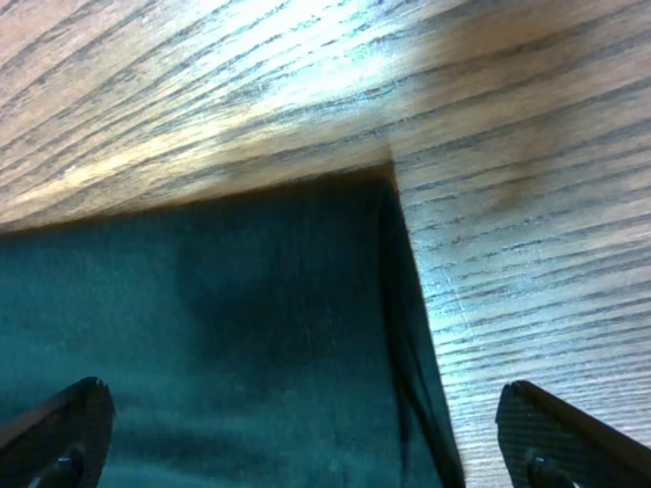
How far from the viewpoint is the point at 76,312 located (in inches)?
6.03

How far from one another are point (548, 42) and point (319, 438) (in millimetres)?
140

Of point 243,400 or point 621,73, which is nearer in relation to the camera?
point 621,73

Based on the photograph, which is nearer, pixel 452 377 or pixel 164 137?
pixel 164 137

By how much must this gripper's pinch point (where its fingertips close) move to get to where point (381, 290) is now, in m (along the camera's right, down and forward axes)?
(0.021, -0.021, 0.034)

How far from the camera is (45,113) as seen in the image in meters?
0.122

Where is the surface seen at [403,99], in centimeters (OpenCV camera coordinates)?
(1.8, -3.4, 10.5)

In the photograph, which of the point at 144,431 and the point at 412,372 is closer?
the point at 412,372

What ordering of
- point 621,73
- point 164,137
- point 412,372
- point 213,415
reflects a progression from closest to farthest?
point 621,73
point 164,137
point 412,372
point 213,415

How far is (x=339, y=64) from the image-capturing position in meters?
0.103

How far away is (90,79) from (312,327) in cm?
9.5

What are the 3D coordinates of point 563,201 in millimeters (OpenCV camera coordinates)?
(58, -11, 110)

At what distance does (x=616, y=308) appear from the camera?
0.401 feet

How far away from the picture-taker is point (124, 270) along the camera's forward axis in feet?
0.466

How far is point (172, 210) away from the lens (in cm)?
13.1

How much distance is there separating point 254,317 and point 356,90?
7.6cm

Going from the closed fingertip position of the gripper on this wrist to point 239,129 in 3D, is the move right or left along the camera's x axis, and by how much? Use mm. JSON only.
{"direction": "left", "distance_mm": 18}

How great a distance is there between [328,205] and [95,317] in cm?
9.7

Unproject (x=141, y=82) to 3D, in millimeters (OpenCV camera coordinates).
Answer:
(-49, -43, 113)

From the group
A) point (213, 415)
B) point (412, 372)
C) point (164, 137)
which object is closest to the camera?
point (164, 137)

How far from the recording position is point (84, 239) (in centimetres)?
14.1

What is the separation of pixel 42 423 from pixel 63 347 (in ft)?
0.360

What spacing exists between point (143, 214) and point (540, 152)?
111 mm

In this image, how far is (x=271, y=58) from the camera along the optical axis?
0.105 m

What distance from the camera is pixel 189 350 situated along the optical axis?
0.496ft

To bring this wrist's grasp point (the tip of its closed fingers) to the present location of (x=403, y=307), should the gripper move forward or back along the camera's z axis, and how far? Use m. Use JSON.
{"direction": "forward", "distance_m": 0.037}

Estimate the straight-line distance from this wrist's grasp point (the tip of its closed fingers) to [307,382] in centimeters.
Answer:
5.5
